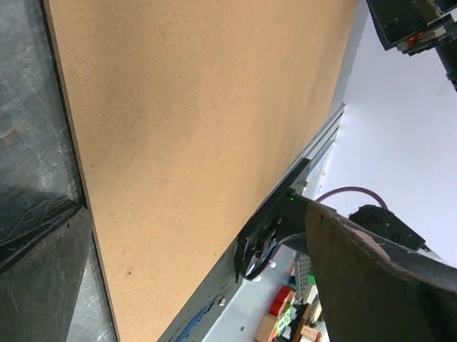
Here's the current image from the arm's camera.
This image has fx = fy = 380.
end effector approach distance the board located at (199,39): 8 cm.
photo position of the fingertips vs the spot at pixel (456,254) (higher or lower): Higher.
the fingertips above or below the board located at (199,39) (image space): Below.
